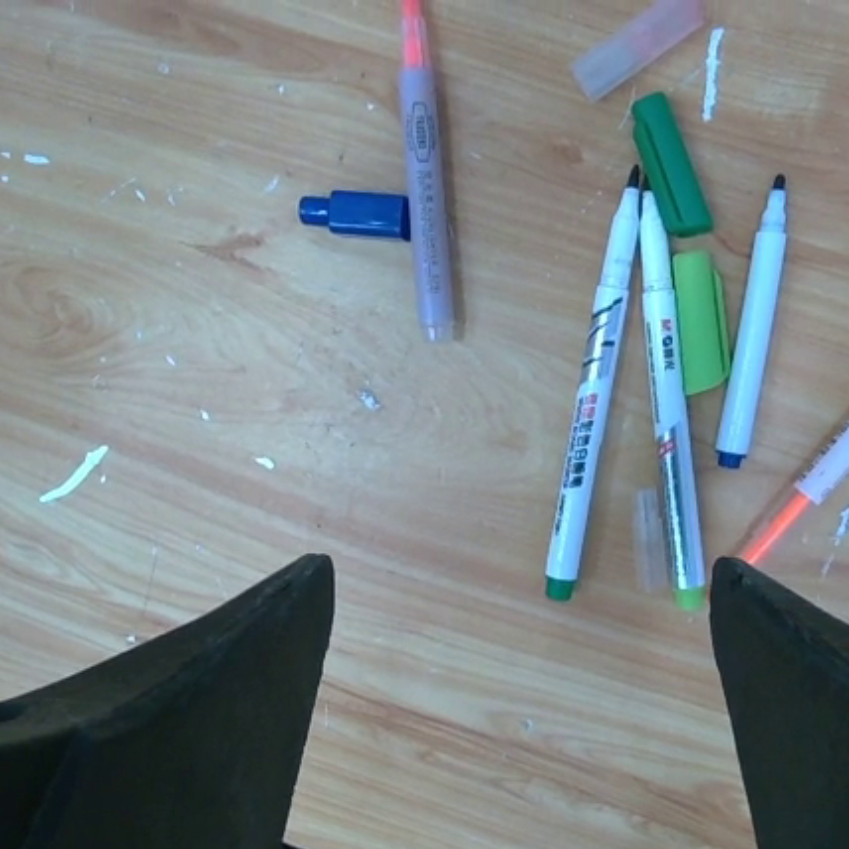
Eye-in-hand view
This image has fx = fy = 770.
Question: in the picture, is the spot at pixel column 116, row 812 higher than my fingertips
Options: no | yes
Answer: no

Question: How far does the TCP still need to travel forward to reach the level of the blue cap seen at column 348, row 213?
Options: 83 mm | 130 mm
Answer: 130 mm

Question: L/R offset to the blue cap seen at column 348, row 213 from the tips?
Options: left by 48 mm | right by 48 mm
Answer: left by 48 mm

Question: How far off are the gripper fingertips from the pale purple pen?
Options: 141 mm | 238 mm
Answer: 141 mm

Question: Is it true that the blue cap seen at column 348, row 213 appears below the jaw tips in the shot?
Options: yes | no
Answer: no

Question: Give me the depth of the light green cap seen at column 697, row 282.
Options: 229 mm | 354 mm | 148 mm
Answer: 229 mm

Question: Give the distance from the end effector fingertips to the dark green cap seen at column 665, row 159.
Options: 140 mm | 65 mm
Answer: 140 mm

